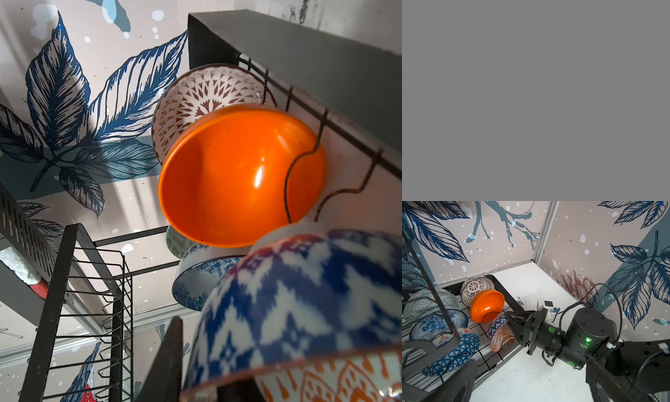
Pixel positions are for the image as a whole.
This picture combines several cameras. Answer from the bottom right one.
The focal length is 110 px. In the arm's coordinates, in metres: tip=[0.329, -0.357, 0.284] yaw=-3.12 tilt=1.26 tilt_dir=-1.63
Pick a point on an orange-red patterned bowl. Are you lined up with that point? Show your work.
Orange-red patterned bowl: at (499, 340)
Spot straight below the gripper: (501, 401)
Gap right in the picture ≈ -0.031 m
Gap up in the picture ≈ 0.107 m
Picture right, in the arm's axes = (cos(yaw), sin(yaw)) = (cos(-3.12), sin(-3.12)) = (-1.000, -0.022)
Picture up, in the arm's axes = (-sin(yaw), cos(yaw)) = (0.022, -1.000)
Move = gap right × picture right + gap up × picture up = -0.031 × (-1.000, -0.022) + 0.107 × (0.022, -1.000) = (0.033, -0.106) m
Target = tip + move = (0.329, -0.357) + (0.033, -0.106) = (0.362, -0.463) m
Distance to move = √(0.033² + (-0.106)²) = 0.111 m
Lined up (within 0.02 m)? 0.111 ≥ 0.02, so no
